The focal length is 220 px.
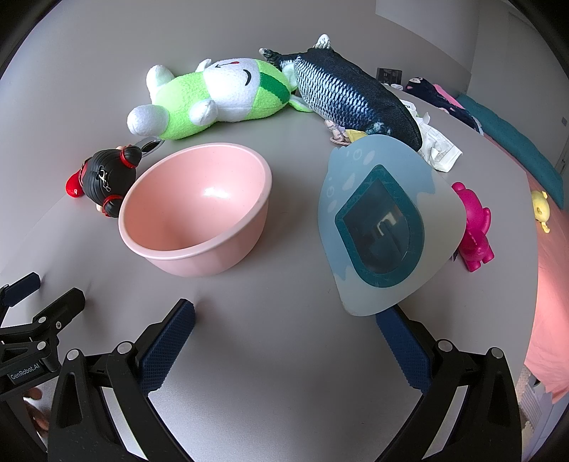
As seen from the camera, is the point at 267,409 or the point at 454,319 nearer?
the point at 267,409

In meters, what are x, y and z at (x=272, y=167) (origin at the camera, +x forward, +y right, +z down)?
(0.204, -0.011, -0.070)

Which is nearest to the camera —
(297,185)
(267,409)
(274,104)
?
(267,409)

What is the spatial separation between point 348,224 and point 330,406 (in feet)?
0.335

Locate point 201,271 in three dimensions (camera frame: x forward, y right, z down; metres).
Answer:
(0.114, -0.046, 0.018)

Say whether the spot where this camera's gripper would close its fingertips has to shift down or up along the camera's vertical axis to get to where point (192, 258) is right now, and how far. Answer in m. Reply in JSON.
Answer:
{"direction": "up", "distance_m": 0.028}

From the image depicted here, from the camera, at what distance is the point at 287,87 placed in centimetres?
23.6

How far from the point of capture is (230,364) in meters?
0.104

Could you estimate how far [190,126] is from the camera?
216 millimetres

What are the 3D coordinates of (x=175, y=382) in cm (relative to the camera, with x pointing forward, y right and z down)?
(9.4, -6.3, 8.3)

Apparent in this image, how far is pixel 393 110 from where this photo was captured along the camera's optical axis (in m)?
0.180

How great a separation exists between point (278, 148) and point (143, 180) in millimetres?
148

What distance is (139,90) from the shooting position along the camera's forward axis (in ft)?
0.684

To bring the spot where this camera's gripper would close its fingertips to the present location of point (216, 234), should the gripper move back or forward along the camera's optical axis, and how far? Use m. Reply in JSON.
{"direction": "forward", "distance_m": 0.021}

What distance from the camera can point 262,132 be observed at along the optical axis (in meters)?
0.252

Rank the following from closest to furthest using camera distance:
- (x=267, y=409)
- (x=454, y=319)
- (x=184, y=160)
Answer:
(x=267, y=409) < (x=454, y=319) < (x=184, y=160)

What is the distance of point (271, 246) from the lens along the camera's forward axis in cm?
15.0

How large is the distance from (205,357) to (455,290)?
17.7 centimetres

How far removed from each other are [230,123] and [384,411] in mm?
351

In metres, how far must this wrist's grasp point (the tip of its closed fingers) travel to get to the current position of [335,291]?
0.031

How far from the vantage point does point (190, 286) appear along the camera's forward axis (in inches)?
5.19

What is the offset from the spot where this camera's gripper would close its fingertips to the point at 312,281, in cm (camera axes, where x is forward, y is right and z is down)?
(0.5, 1.6, -1.0)

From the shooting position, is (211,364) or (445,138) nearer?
(211,364)

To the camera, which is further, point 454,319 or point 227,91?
point 227,91

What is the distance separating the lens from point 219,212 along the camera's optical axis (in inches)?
6.28

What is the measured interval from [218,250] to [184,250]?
0.017 m

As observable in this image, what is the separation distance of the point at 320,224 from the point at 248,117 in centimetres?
19.3
